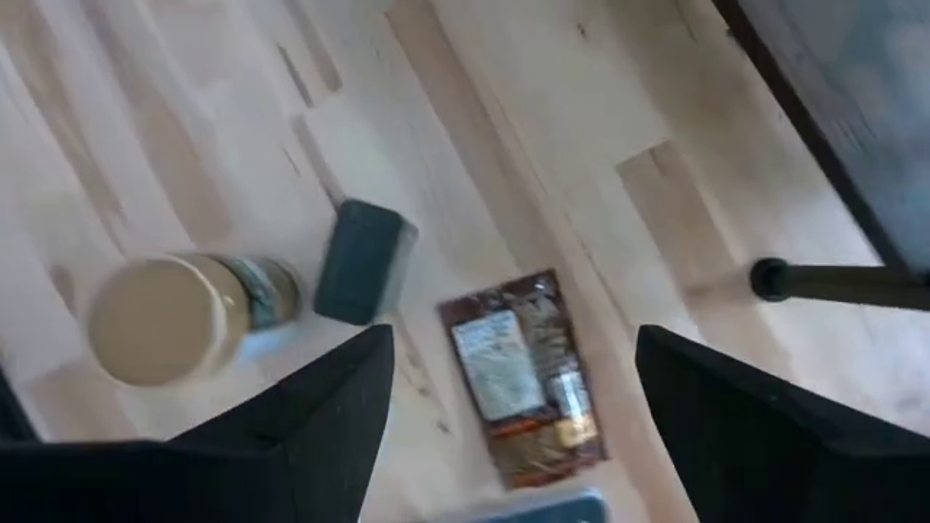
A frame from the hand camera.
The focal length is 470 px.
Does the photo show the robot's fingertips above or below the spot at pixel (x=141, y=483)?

The robot's fingertips appear above the spot at pixel (x=141, y=483) in the photo.

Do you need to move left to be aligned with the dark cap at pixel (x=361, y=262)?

Yes.

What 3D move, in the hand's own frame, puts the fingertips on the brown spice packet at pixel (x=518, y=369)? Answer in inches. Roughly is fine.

Go 1 inch to the right, 5 inches down and 7 inches forward.

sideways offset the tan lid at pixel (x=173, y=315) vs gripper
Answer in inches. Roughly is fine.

Estimate: 5 inches to the left.

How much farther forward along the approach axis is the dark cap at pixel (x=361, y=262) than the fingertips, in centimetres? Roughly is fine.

Looks like 11 centimetres.

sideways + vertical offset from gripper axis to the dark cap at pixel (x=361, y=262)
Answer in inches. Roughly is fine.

Aligning the claw with the dark cap at pixel (x=361, y=262) in the tool frame takes 3 inches to the left and 1 inch down.

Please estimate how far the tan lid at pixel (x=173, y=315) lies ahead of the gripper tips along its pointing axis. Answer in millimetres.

77 millimetres from the fingertips.

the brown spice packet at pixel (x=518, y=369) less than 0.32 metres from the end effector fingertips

Yes.

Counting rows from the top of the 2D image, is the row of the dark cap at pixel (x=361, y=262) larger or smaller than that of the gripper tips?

The row number is smaller for the dark cap at pixel (x=361, y=262).

